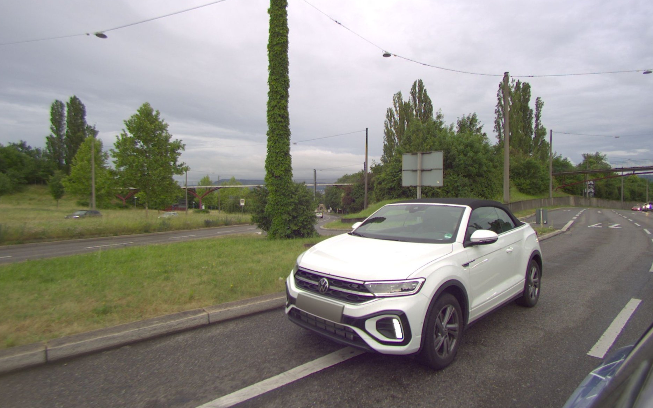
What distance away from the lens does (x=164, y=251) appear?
10487 mm

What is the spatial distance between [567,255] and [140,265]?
10.7m

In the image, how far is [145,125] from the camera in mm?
29438

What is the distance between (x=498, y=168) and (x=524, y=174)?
1605 centimetres

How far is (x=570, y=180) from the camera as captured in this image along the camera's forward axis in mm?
75338

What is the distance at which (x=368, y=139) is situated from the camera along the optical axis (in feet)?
146

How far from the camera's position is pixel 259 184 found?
16.7 m

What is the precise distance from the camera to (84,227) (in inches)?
816

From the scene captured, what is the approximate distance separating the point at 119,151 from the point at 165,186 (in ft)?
15.0

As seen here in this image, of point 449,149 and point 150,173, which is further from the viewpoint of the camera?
point 449,149

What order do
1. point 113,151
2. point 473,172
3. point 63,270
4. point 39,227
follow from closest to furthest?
point 63,270, point 39,227, point 113,151, point 473,172

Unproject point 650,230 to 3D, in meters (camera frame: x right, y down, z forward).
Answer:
(15.37, 1.21, 16.67)

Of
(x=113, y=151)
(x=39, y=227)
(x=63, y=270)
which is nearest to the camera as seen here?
(x=63, y=270)

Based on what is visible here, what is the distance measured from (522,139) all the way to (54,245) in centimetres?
8643

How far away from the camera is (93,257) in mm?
9754

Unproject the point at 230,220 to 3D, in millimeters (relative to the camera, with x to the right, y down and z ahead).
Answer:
(-11009, 1776, 39573)

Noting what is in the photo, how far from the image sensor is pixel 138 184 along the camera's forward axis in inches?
1174

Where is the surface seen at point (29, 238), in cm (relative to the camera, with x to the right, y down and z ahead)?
(-1514, 168, 1749)

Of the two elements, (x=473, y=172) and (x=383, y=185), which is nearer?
(x=473, y=172)

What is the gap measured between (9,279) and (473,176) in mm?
35684

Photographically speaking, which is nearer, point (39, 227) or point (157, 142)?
point (39, 227)

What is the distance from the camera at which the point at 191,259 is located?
28.1 feet

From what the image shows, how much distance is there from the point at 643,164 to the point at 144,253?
77.0m
